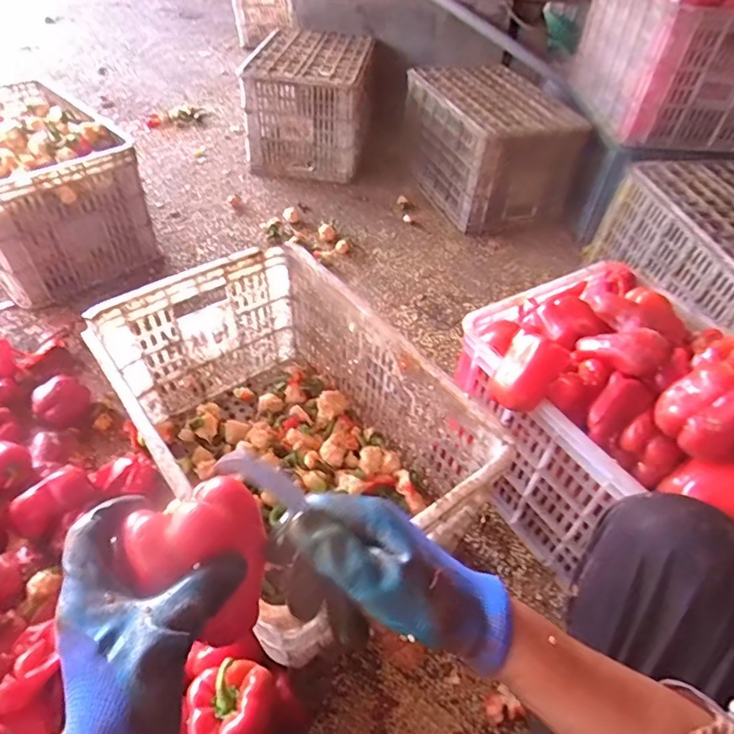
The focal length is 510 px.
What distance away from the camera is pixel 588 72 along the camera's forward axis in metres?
1.533

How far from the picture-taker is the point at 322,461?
82.6 centimetres

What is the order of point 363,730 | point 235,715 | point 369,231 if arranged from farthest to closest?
point 369,231, point 363,730, point 235,715

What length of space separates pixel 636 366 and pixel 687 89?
3.227 ft

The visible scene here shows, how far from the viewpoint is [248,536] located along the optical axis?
0.324 meters

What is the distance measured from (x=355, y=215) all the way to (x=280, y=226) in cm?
23.7

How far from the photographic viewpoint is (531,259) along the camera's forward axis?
137.6cm

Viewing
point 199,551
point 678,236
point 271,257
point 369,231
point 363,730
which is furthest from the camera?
point 369,231

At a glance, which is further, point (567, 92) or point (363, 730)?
point (567, 92)

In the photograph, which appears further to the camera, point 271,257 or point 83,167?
point 83,167

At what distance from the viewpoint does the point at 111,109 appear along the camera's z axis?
1847 mm

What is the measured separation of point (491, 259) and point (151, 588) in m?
1.247

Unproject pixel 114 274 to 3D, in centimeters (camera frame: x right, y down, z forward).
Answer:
(-58.3, -21.3, 116.8)

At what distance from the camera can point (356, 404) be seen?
91.6cm

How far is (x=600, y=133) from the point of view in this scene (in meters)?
1.306

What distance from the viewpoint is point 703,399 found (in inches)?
21.63

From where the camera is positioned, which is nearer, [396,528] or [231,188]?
[396,528]

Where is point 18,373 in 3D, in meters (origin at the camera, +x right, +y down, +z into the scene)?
(-0.655, 0.012, 0.948)

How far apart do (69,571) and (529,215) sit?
4.649 ft

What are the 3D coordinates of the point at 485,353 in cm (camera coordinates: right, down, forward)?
(16.6, -1.9, 70.9)

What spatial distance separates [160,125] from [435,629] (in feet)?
6.508

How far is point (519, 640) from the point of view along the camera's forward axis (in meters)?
0.295

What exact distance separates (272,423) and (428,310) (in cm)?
49.6
